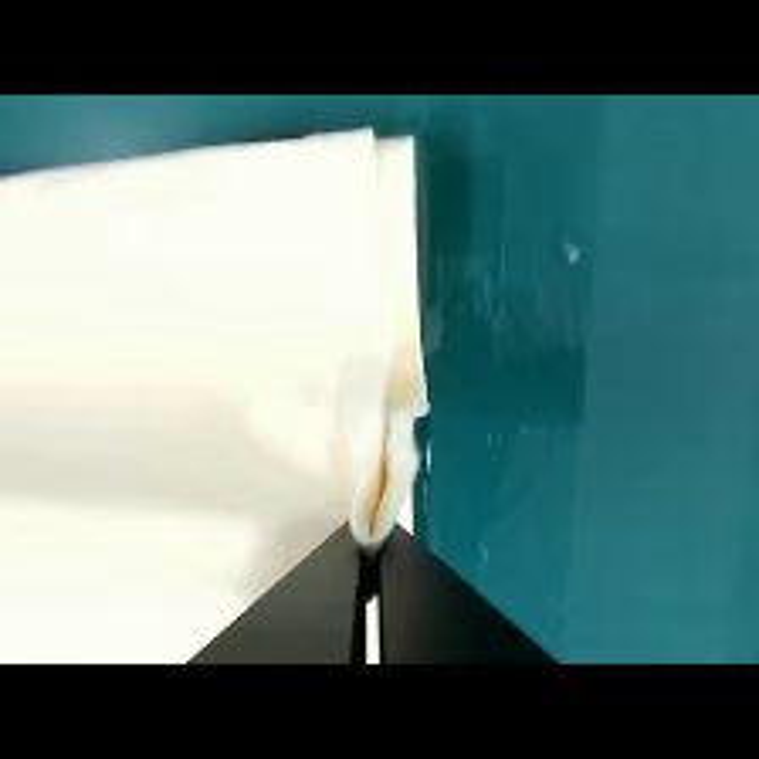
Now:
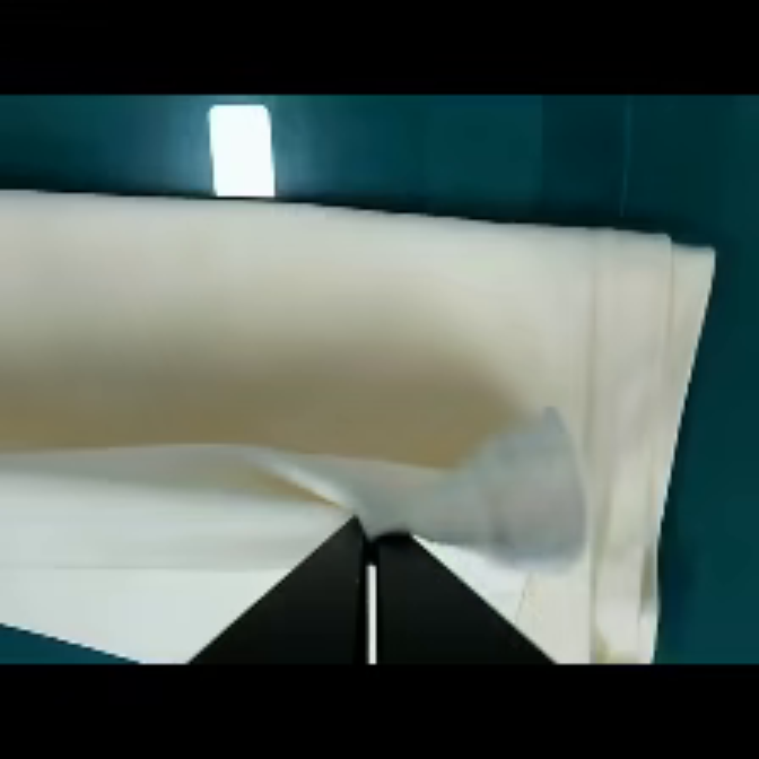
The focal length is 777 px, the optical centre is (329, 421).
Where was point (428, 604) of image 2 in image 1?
on the gripper
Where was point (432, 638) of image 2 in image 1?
on the gripper
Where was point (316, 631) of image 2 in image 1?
on the gripper
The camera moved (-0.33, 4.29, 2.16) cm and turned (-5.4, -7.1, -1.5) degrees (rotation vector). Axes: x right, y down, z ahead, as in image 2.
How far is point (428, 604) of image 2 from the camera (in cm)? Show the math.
In image 1: it moves with the camera, so can't triangulate
Depth ≈ 12.3 cm
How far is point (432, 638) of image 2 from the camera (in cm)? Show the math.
In image 1: it moves with the camera, so can't triangulate
Depth ≈ 11.3 cm
